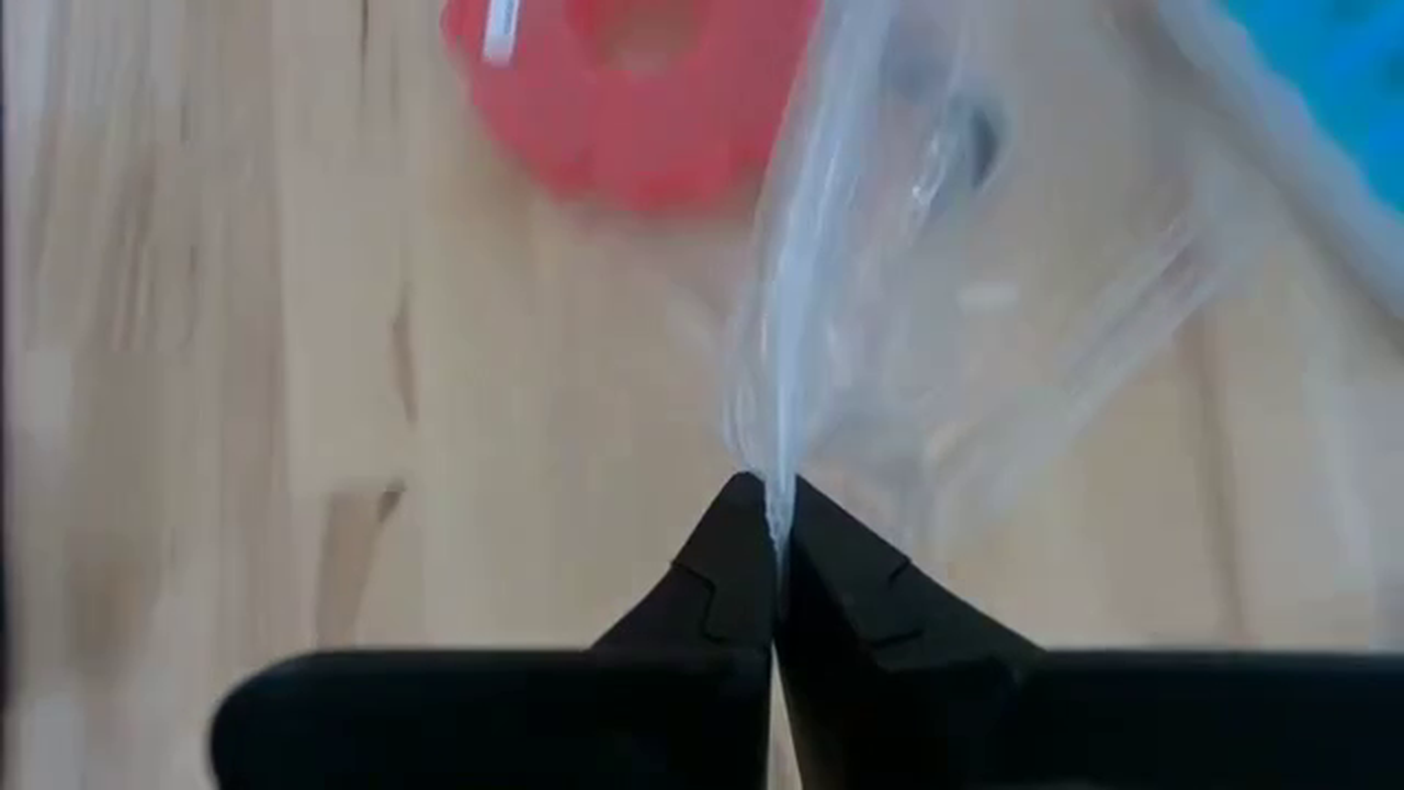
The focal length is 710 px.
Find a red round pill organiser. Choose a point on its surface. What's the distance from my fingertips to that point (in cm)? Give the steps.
Where the fingertips would meet: at (769, 512), depth ≈ 10.9 cm
Red round pill organiser: at (641, 134), depth ≈ 21.7 cm
Forward = object depth − fingertip depth = 21.7 − 10.9 = 10.8 cm
Right of the fingertips ≈ -2.8 cm
Down from the fingertips ≈ -9.7 cm
Distance = √(forward² + right² + down²) = √(10.8² + (-2.8)² + (-9.7)²) = 14.8 cm
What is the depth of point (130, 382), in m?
0.248
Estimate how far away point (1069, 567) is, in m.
0.238
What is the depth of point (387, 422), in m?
0.246
